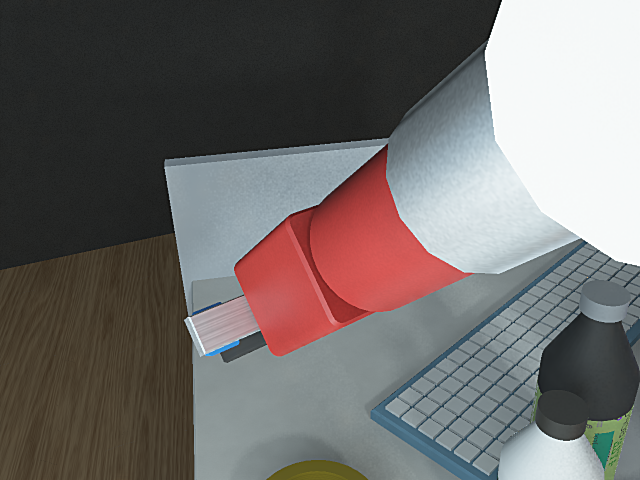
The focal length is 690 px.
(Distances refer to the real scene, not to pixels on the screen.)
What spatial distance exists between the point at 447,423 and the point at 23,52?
2.094 m

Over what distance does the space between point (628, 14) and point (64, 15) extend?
2.409 meters

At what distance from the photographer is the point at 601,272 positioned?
2.654 feet

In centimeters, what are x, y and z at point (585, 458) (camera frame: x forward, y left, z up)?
(42.1, -16.2, -13.4)

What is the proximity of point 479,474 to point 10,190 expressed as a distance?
225.5cm

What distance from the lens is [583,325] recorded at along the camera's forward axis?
45.9 cm

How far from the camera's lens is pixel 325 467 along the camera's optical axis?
1.748 feet

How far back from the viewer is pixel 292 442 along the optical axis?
619 millimetres

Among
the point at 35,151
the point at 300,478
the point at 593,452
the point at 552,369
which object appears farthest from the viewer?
the point at 35,151

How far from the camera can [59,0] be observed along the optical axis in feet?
7.222

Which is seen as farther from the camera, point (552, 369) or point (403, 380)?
point (403, 380)

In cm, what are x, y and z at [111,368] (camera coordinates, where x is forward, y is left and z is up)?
(205.4, 62.3, -38.4)

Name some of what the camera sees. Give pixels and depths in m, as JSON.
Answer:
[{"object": "keyboard", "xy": [498, 369], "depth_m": 0.669}]

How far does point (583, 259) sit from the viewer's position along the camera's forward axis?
831mm

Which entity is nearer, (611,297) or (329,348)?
(611,297)

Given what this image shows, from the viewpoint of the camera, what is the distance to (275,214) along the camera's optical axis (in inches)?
32.35

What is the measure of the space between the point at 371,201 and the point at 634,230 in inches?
3.10

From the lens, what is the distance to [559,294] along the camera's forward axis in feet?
2.529
